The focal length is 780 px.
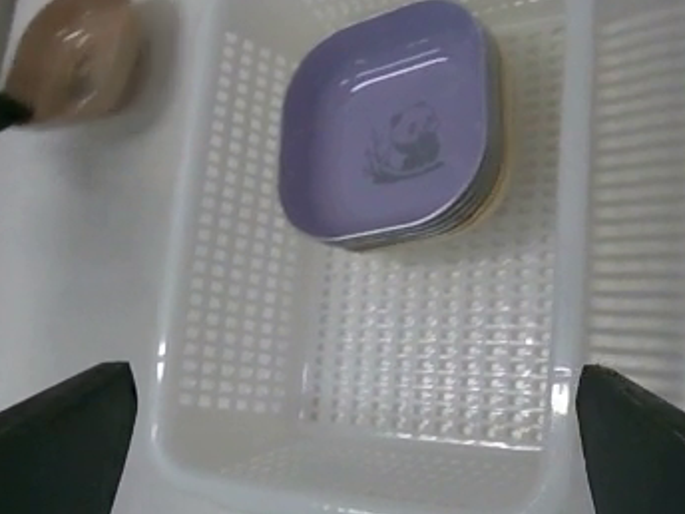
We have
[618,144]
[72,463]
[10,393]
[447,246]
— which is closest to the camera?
[72,463]

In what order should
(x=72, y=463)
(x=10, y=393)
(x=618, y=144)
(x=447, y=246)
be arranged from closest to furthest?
1. (x=72, y=463)
2. (x=618, y=144)
3. (x=447, y=246)
4. (x=10, y=393)

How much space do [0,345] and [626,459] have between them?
752 millimetres

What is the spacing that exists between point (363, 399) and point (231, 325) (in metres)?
0.097

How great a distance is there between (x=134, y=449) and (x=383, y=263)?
0.267 metres

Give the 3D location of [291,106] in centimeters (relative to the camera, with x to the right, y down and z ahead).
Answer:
(-3.2, -9.7, 51.1)

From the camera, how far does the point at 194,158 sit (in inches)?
19.83

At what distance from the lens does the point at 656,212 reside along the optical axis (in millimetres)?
424

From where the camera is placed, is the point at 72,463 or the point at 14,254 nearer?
the point at 72,463

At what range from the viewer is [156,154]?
690 millimetres

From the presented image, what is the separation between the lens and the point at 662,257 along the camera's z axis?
0.417 m

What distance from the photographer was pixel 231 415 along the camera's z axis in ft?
1.583

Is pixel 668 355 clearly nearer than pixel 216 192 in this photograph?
Yes

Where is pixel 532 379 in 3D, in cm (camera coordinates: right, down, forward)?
(10.9, 7.0, 44.1)

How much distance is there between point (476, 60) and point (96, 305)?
0.410 meters

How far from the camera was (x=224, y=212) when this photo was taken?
1.670 ft

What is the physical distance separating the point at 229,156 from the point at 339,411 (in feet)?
0.595

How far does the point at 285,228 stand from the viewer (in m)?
0.543

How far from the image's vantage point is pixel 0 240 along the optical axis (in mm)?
808

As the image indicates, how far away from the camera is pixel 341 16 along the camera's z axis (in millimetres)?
539

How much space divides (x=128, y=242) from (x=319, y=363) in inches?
9.59

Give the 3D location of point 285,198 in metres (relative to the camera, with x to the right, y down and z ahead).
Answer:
(-0.034, -0.036, 0.485)

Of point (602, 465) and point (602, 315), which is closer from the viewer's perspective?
point (602, 465)
